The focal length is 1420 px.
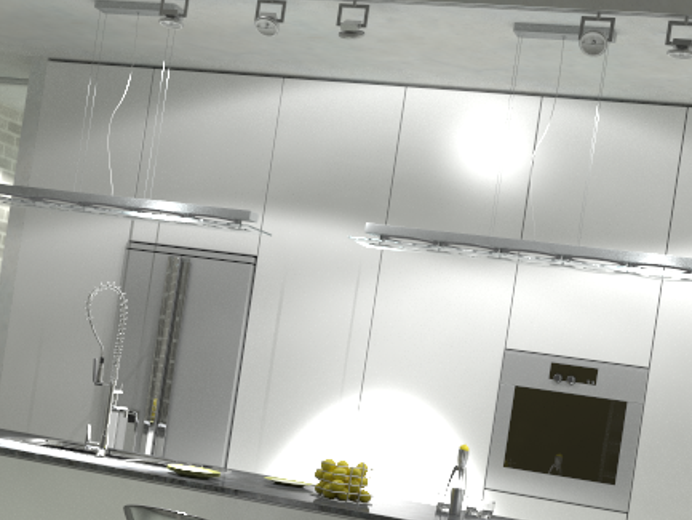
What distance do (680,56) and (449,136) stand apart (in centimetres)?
191

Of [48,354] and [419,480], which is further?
[48,354]

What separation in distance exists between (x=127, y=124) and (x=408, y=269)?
1.81 metres

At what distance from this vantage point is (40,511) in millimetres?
5591

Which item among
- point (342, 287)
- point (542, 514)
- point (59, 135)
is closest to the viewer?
point (542, 514)

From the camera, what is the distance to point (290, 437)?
7.32 meters

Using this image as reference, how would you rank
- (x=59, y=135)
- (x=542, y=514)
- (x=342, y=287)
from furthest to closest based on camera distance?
1. (x=59, y=135)
2. (x=342, y=287)
3. (x=542, y=514)

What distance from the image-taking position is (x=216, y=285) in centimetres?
750

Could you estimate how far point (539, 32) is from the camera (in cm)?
591

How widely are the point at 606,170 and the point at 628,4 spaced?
5.12 feet

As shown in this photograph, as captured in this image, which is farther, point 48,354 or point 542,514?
point 48,354

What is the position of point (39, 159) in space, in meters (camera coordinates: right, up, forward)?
(-1.72, 0.56, 7.94)

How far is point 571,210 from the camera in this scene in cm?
704

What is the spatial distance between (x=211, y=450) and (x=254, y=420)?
28 centimetres

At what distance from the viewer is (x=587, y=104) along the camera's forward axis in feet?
23.2

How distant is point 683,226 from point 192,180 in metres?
2.57

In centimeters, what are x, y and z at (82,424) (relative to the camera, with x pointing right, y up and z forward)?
(-145, -90, 767)

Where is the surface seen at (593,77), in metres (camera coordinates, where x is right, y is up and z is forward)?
(1.14, 0.83, 6.70)

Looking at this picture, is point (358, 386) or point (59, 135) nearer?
point (358, 386)

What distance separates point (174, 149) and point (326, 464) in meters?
2.70

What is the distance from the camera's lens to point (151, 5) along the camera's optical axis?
21.1 ft

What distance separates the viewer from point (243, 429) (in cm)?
740

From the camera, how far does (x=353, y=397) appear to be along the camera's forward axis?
7.24 meters
